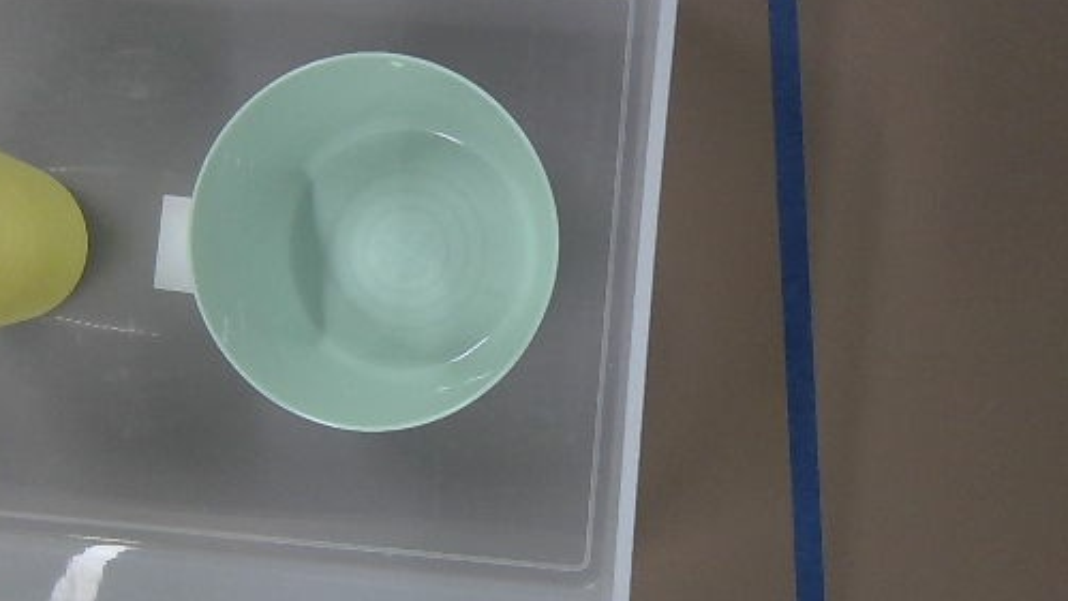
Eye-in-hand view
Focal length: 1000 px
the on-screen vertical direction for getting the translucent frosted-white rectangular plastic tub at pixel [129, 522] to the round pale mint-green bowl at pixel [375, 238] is up
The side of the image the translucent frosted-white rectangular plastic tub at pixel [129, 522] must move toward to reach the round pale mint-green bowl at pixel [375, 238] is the right.
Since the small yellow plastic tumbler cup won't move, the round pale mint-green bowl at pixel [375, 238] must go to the left in the image to meet it.
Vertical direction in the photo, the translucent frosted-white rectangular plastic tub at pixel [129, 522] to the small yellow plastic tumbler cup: up.
